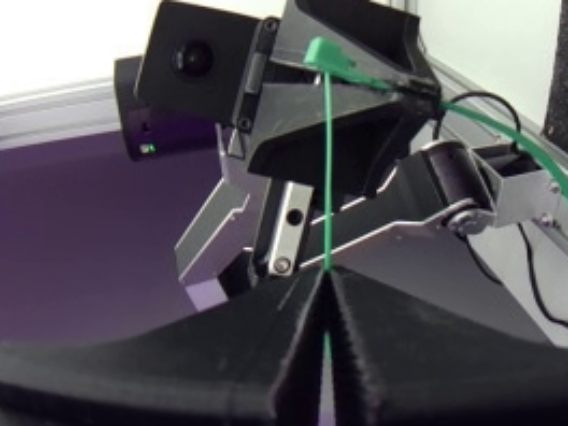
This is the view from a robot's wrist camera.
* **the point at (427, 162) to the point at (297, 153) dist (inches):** 11.5
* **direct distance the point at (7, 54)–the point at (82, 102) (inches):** 6.1
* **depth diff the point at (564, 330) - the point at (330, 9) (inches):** 12.7
